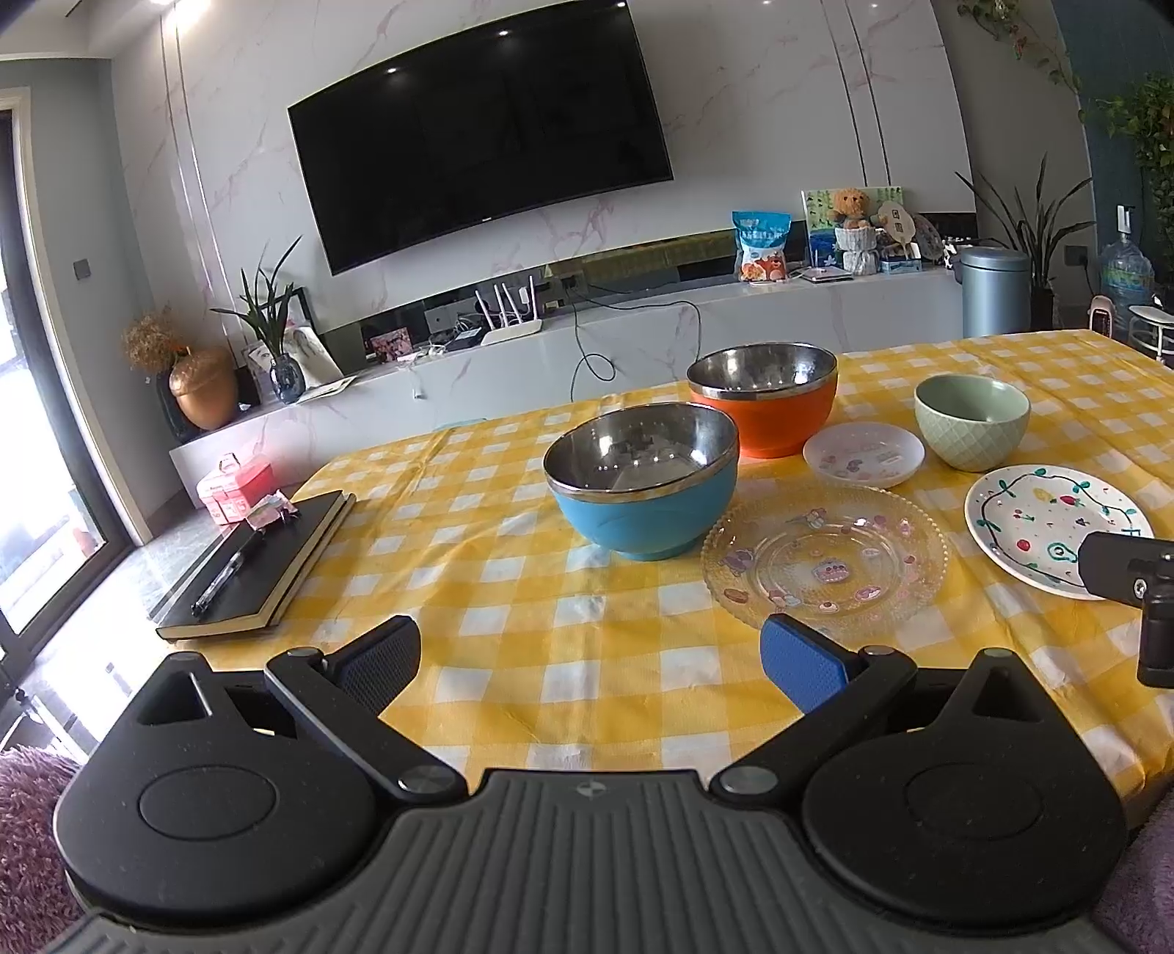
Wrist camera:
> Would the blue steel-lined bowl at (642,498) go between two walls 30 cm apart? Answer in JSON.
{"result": true}
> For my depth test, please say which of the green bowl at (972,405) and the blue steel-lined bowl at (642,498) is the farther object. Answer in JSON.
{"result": "green bowl"}
